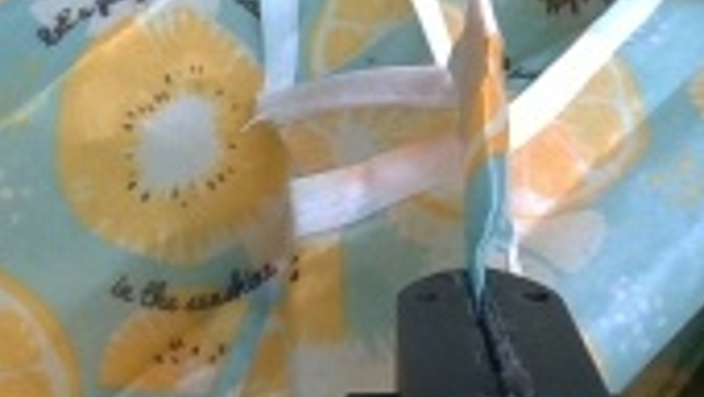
depth of the spot at <672, 279>
I need it in centimetres. Number only. 14.1
I want to know how far the spot at <395, 109> is from the camera. I need it in centimetres. Number only. 16.2
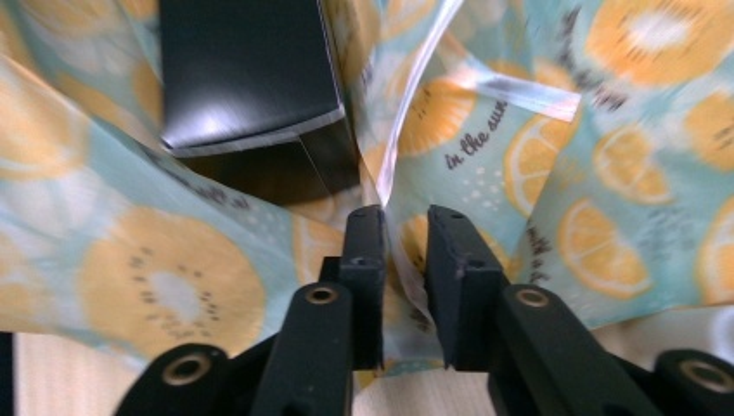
depth of the spot at <198, 267>
I need it in centimetres. Number only. 9.9
I want to know how far the spot at <658, 47> is from the camera. I need it in centimetres. Number only. 13.9
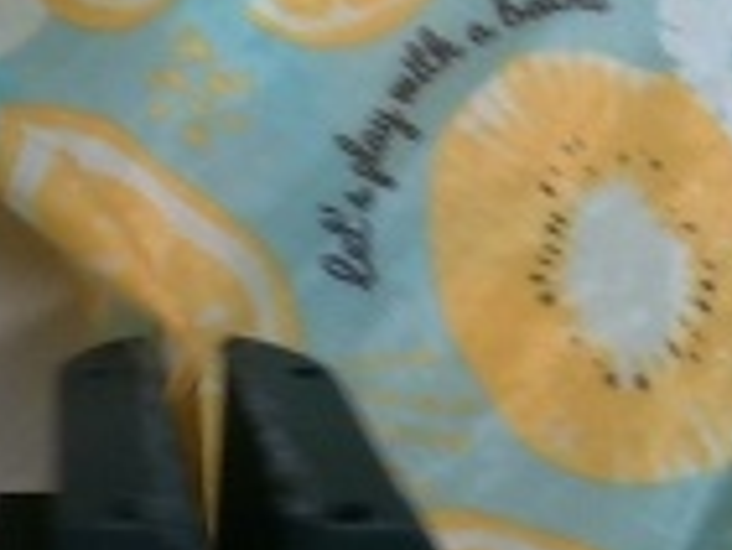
depth of the bag at <594, 230>
I need it in centimetres. Number only. 14.8
I want to know how far the spot at <589, 256> is from the camera. I need it in centimetres. Number only. 14.7
